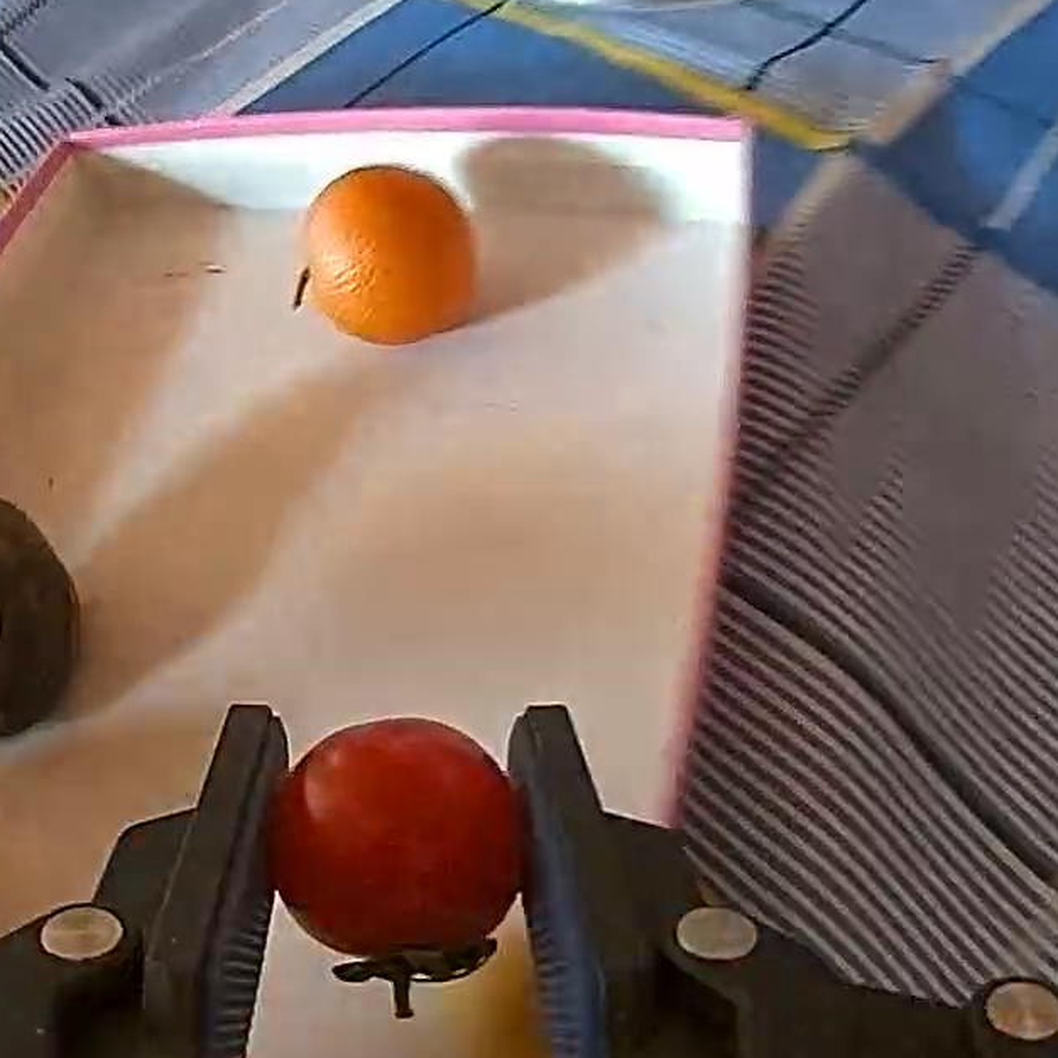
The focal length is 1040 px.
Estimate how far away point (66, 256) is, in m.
0.276
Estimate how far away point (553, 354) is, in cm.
22.0
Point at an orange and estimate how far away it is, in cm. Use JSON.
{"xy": [382, 235], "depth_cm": 21.0}
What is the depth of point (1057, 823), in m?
0.144
